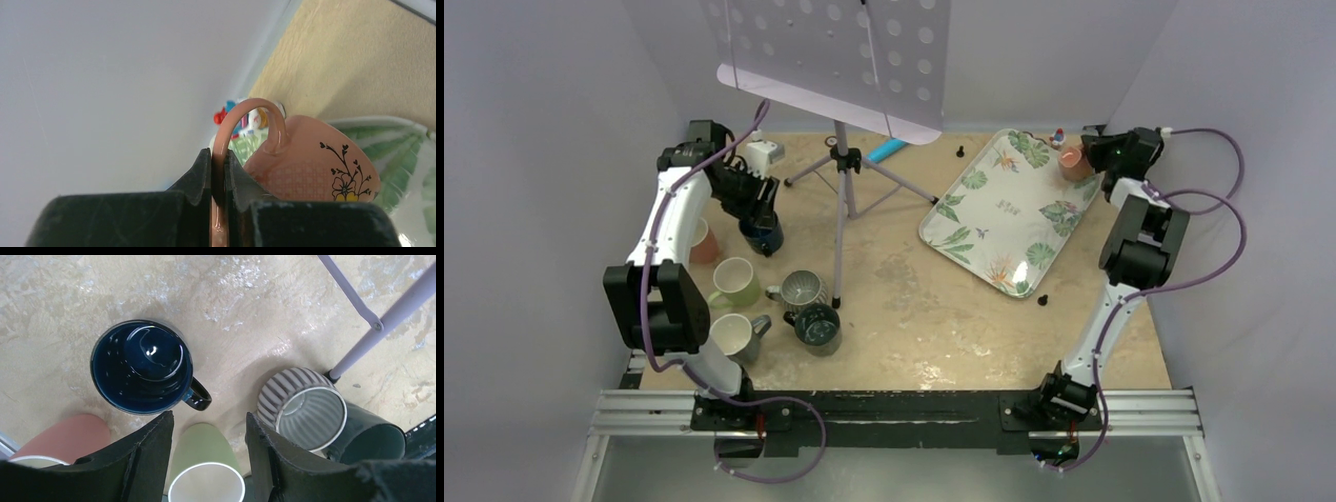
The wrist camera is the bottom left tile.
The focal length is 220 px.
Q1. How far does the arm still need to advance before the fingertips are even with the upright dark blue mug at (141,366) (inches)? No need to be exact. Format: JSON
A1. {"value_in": 4}

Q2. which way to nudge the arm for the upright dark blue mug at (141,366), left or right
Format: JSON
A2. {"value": "left"}

